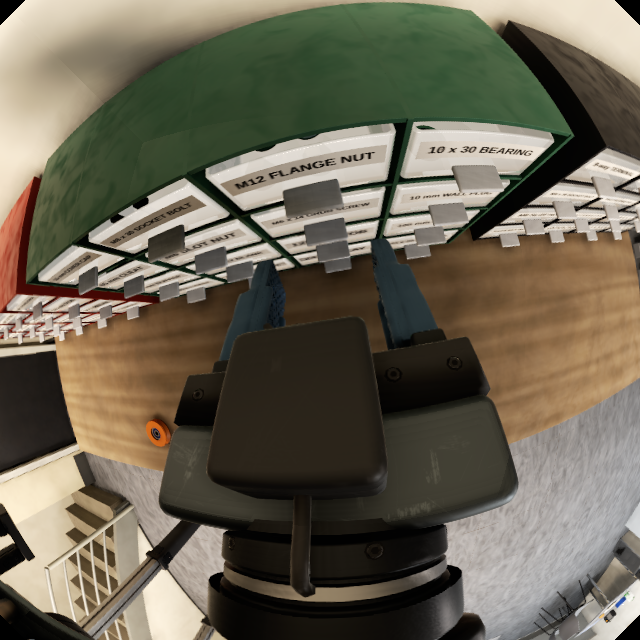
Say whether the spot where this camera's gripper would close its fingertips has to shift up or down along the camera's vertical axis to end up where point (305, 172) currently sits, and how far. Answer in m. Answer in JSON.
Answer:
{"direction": "up", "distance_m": 0.062}

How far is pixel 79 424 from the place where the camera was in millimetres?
523

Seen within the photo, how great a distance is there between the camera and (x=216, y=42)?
0.118 metres

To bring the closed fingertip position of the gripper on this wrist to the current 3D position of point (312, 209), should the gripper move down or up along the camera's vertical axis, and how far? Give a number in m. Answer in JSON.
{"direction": "up", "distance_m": 0.042}

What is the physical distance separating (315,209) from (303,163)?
1.34 inches

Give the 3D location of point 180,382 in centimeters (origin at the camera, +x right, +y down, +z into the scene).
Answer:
(-27.3, 12.2, 45.4)

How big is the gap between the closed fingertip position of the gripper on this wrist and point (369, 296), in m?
0.259

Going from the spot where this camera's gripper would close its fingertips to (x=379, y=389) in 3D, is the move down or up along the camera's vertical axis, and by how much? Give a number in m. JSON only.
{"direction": "down", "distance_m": 0.049}

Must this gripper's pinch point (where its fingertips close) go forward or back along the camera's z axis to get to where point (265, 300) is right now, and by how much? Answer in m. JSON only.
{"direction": "back", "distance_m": 0.033}

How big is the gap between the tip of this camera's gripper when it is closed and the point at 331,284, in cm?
25.8

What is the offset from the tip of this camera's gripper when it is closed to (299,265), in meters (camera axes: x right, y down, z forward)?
(-0.036, -0.056, 0.255)

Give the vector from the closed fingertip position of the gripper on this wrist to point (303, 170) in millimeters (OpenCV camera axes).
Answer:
(-13, -62, -10)

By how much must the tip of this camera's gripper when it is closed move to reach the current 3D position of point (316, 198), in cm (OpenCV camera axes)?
(-0.6, -5.1, 0.8)

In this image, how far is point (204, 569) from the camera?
1.498 m

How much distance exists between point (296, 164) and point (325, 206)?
0.036 meters

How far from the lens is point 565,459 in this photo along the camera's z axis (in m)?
1.083

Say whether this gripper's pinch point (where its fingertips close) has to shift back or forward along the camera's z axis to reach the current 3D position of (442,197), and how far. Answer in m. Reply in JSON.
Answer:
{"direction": "forward", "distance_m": 0.050}

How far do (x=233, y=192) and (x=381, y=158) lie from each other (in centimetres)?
9.9

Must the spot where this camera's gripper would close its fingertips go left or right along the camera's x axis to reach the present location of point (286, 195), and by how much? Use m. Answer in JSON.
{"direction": "left", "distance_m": 0.026}

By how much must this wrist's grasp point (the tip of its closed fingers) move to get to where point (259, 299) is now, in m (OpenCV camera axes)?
(-0.032, 0.021, -0.032)
